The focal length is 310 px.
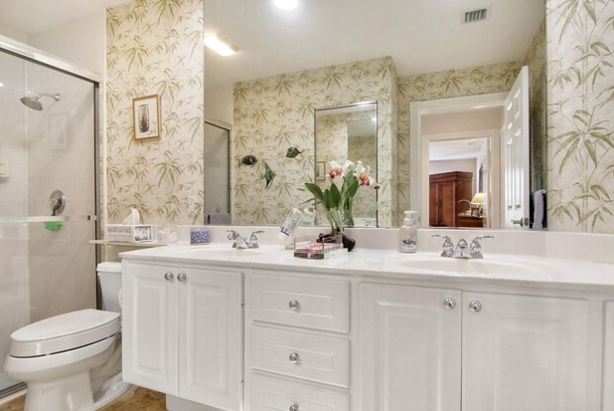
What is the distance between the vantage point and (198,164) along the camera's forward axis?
190cm

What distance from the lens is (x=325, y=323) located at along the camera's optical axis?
1050mm

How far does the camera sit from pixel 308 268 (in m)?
1.06

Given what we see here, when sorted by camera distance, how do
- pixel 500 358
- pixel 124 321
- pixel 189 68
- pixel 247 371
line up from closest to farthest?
pixel 500 358 < pixel 247 371 < pixel 124 321 < pixel 189 68

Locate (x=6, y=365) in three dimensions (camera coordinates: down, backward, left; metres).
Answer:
(0.67, -1.29, 1.26)

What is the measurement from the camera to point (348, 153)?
159 cm

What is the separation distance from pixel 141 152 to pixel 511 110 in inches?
83.8

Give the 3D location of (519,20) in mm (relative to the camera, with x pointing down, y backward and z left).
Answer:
(-804, -1316, -923)

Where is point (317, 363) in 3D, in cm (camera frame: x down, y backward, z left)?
(55, -106, -4)

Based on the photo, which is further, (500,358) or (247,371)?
(247,371)

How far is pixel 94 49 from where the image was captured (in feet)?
7.22

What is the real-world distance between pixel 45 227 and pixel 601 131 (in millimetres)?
2983

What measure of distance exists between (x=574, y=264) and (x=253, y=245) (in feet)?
4.44

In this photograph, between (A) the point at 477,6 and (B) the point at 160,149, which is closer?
(A) the point at 477,6

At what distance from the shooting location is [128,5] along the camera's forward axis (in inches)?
81.9

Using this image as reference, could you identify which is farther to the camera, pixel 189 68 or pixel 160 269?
pixel 189 68

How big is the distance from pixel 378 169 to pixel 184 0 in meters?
1.62

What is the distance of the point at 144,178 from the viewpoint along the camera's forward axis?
204cm

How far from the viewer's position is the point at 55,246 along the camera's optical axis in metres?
2.05

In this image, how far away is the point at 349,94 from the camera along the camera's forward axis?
1.60 m

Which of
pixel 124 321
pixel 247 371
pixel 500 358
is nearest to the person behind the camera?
pixel 500 358

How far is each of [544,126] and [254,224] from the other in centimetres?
146

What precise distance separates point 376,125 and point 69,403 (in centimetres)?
197
